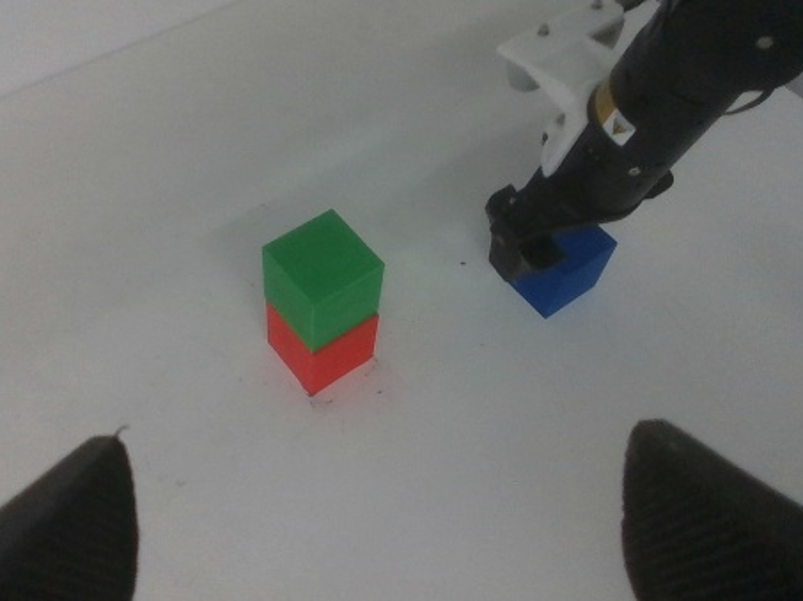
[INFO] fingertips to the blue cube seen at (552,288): 43.8 centimetres.
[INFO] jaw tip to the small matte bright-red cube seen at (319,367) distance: 37.4 centimetres.
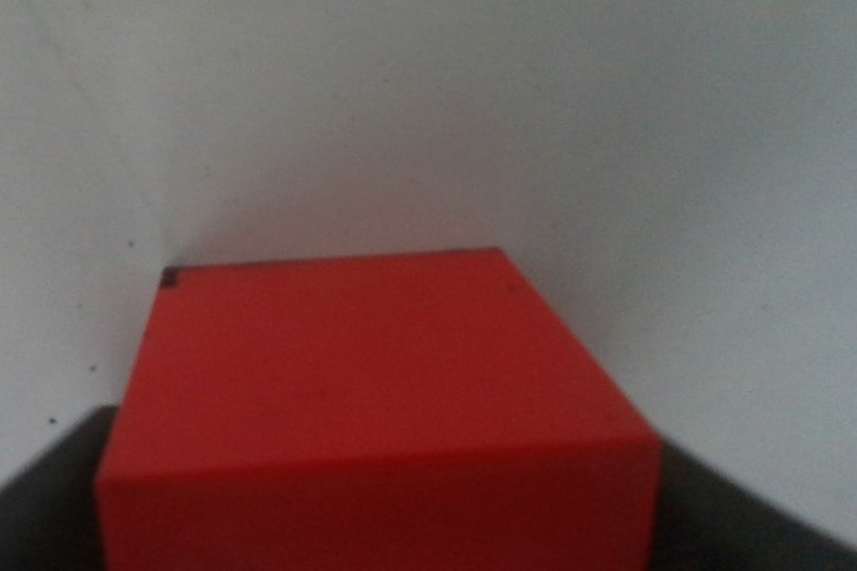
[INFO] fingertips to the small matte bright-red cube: 3.5 centimetres.
